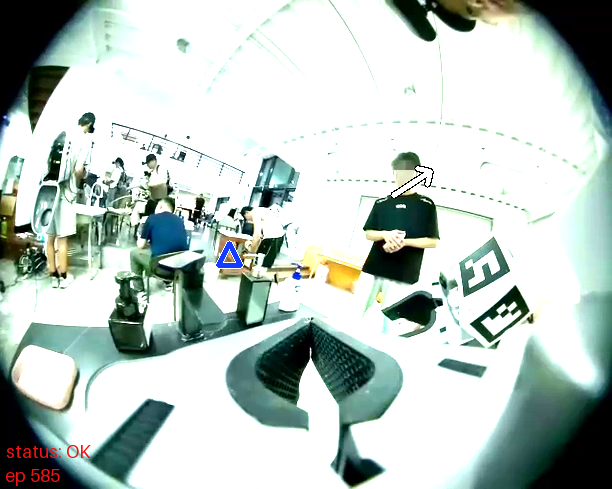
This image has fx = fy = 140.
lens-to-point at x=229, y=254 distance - 2.2 meters
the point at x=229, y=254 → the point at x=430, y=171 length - 4.0 meters
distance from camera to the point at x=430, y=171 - 2.1 meters
